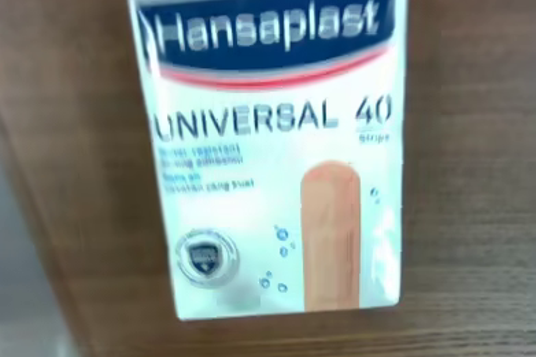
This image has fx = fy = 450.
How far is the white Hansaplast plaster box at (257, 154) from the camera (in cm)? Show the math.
Actual size ≈ 7.9 cm
Edge pixels: (154, 154), (403, 154)
Size in pixels = 403 - 154 = 249 px
Depth = focal length × actual size / size in pixels = 450 × 7.9 / 249 = 14.3 cm
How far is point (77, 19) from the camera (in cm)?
16.1
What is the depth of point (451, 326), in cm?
20.5
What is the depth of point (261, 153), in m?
0.14
